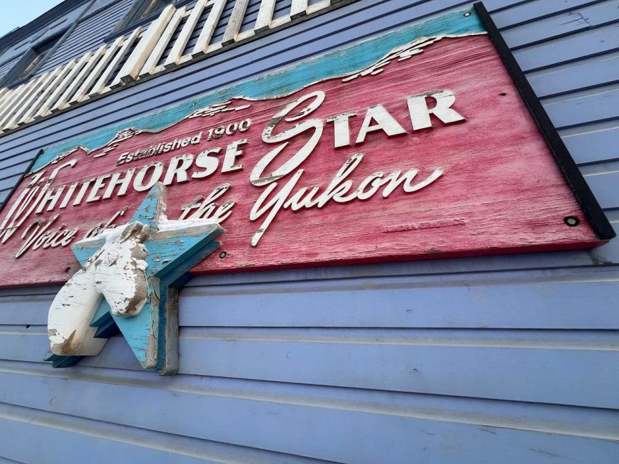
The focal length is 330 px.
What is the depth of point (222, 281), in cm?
131.3
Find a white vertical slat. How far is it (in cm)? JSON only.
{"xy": [143, 49], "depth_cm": 267.0}
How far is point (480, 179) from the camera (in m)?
1.044
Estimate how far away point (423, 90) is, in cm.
129.2
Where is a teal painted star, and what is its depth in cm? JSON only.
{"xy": [160, 281], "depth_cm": 129.7}
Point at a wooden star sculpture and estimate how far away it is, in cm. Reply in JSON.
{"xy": [129, 287], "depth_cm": 120.7}
